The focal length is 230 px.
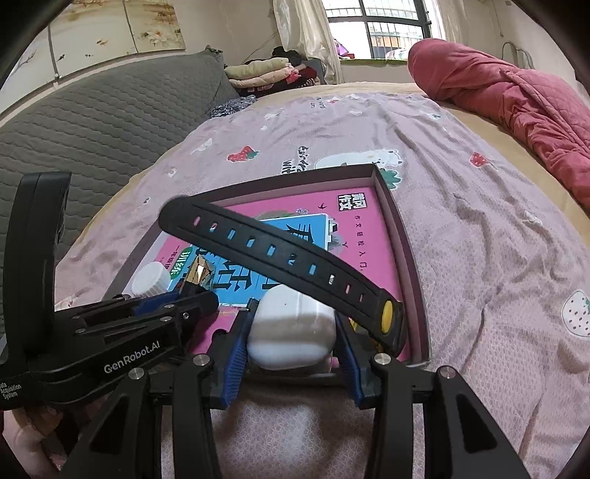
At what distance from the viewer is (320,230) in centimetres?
22.2

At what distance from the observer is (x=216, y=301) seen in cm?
17.1

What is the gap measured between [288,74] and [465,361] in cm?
192.5

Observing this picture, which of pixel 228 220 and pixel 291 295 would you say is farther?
pixel 291 295

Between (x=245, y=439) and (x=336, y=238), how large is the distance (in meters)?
0.185

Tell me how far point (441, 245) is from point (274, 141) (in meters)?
0.425

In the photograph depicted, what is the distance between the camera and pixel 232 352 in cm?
8.4

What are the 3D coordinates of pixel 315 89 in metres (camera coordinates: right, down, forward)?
(0.143, -1.087, 1.158)

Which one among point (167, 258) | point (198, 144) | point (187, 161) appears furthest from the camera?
point (198, 144)

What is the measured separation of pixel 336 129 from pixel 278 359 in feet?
1.628

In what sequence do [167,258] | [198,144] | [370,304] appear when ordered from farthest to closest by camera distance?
[198,144] → [167,258] → [370,304]

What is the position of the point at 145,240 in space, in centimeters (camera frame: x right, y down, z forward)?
(-20.3, -2.5, 26.5)

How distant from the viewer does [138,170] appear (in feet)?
2.280

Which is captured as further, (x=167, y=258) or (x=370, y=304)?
(x=167, y=258)

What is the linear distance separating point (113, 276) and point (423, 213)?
433 millimetres

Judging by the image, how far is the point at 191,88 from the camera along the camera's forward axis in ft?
3.119

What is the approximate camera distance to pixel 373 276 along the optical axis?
0.167 meters

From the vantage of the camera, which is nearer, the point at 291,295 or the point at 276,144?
the point at 291,295

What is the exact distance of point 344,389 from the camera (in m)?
0.120

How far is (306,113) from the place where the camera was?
58.1 cm

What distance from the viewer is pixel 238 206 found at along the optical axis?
11.72 inches

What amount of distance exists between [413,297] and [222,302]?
14.9cm

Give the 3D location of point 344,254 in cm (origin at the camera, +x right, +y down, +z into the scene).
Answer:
(4.4, -0.3, 19.2)
